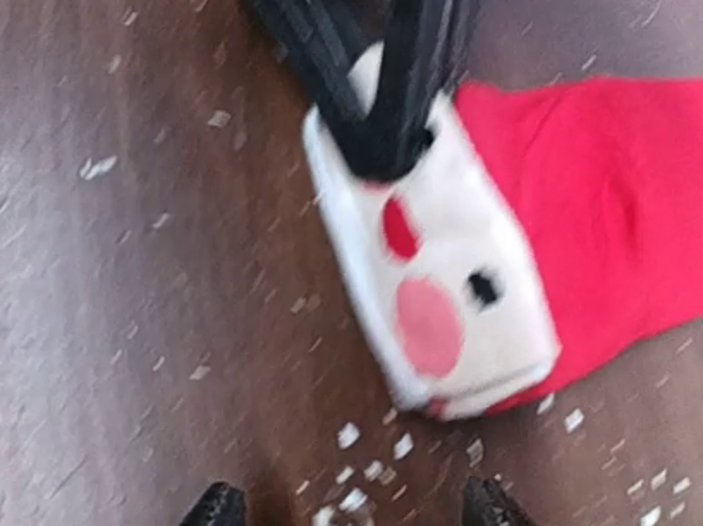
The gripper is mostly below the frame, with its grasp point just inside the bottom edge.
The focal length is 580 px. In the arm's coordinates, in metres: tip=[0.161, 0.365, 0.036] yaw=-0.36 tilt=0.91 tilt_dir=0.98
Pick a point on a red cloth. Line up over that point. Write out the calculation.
Red cloth: pixel (666, 200)
Spot straight below the gripper: (322, 503)
Error right in the picture ≈ 0.107 m
Error up in the picture ≈ 0.080 m
Picture right, in the arm's axes = (cos(yaw), sin(yaw)) = (cos(-0.36), sin(-0.36)) = (0.936, -0.352)
Picture up, in the arm's axes = (-sin(yaw), cos(yaw)) = (0.352, 0.936)
Move = error right × picture right + error up × picture up = 0.107 × (0.936, -0.352) + 0.080 × (0.352, 0.936) = (0.128, 0.037) m
Goal = tip + move = (0.161, 0.365) + (0.128, 0.037) = (0.289, 0.402) m
Distance to move = √(0.128² + 0.037²) = 0.133 m
Lined up before the move (within 0.02 m)? 0.133 ≥ 0.02, so no
